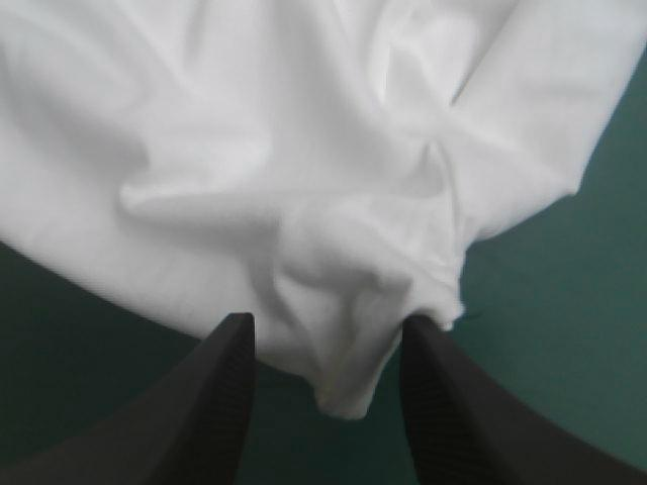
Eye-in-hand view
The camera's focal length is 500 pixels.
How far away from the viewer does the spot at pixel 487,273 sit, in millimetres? 187 millimetres
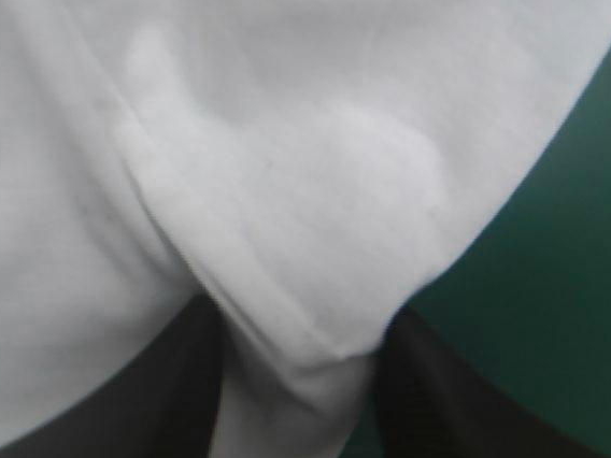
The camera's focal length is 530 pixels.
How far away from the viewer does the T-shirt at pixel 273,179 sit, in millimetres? 104 millimetres
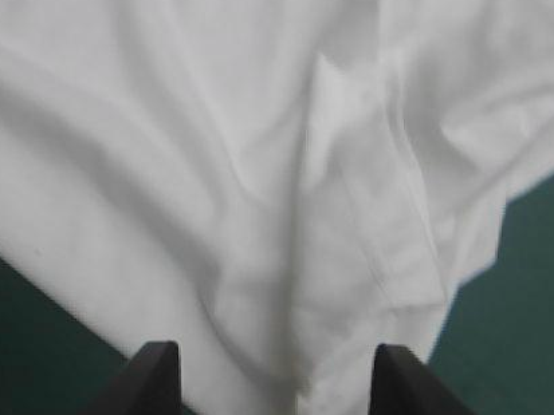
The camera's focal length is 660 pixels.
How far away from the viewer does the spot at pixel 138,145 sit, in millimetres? 277 millimetres
